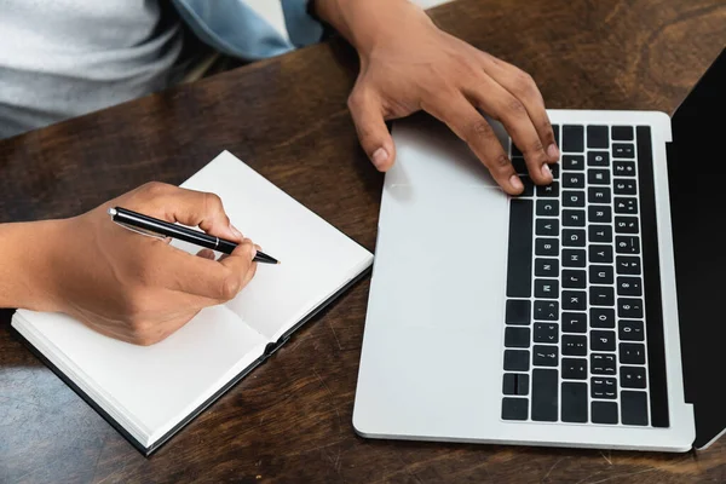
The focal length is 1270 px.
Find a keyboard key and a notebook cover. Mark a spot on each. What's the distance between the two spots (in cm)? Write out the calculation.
Keyboard key: at (520, 248), depth ~ 117.9 cm
Notebook cover: at (209, 399), depth ~ 111.4 cm
Difference in the image plane ~ 30.9 cm
Depth difference = 117.9 - 111.4 = 6.5 cm
Straight-line distance = sqrt(difference in the image plane**2 + depth difference**2) = sqrt(30.9**2 + 6.5**2) = 31.6 cm
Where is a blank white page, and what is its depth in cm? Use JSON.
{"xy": [149, 367], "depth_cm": 110.9}
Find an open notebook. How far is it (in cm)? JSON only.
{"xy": [215, 330], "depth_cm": 113.2}
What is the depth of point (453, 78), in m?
1.256
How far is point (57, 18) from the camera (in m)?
1.343
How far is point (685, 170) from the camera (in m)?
1.186
